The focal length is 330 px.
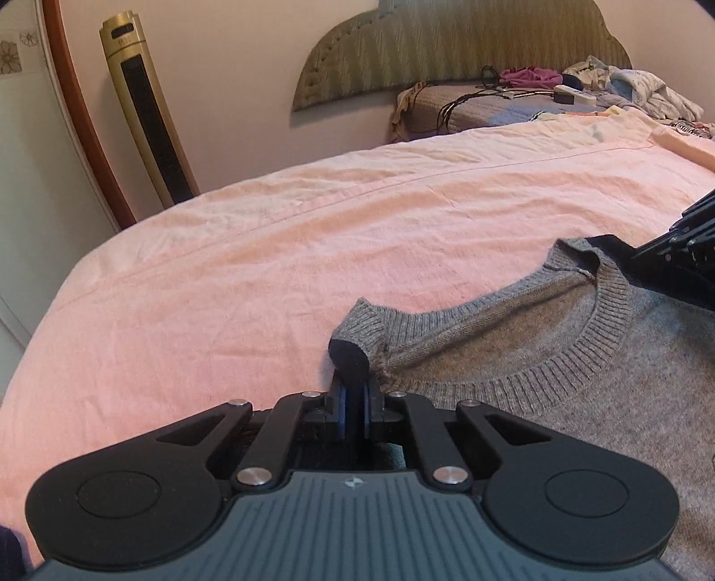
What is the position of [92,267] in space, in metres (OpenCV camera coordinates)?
(-0.348, -0.043, 0.350)

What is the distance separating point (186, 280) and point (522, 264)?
268mm

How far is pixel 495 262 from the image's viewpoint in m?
0.215

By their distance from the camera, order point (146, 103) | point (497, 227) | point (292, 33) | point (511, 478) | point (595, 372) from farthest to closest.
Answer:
point (292, 33)
point (146, 103)
point (497, 227)
point (595, 372)
point (511, 478)

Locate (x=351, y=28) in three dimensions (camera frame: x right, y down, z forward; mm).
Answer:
(-3, -917, 864)

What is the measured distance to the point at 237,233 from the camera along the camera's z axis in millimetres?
313

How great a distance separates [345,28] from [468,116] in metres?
0.563

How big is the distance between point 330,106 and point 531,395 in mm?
1172

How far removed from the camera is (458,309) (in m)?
0.175

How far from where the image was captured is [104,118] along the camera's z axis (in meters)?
0.798

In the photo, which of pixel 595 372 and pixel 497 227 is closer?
pixel 595 372

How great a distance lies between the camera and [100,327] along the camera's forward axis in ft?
0.802

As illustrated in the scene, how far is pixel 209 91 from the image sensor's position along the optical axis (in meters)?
0.887

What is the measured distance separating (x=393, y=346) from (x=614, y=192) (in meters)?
0.304

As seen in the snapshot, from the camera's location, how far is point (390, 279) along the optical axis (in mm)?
221

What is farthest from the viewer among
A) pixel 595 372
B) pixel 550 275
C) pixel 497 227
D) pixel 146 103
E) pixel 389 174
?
pixel 146 103

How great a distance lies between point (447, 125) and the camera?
2.653 ft

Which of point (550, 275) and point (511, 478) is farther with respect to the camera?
point (550, 275)

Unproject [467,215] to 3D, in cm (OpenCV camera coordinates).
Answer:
(9.6, -7.0, 26.3)

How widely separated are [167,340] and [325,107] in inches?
42.67

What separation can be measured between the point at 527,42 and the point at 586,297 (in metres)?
1.523

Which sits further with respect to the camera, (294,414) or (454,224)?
(454,224)

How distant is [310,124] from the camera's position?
106.4 centimetres
